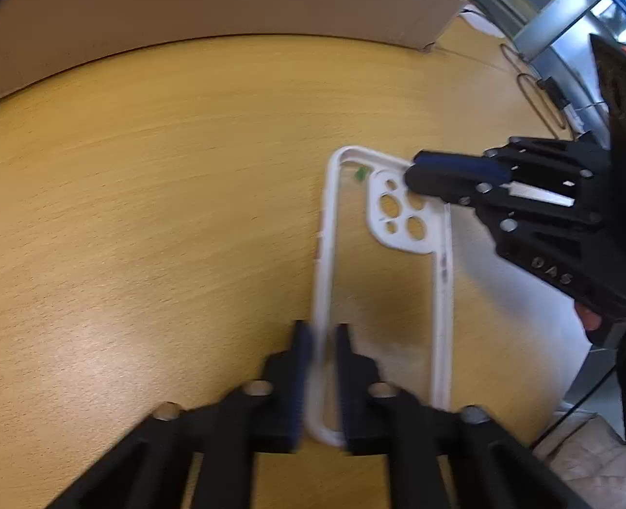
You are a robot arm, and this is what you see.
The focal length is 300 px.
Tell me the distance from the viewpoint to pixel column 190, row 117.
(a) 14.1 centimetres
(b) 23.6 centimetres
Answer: a
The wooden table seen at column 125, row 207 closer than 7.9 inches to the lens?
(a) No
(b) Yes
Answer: b
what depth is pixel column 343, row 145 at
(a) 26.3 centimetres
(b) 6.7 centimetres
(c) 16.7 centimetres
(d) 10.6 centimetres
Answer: c
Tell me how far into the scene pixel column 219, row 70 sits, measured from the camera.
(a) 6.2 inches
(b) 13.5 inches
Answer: a
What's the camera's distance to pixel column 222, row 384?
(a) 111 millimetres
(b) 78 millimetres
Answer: a
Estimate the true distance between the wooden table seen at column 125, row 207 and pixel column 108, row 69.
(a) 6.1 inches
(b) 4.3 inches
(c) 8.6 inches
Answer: b
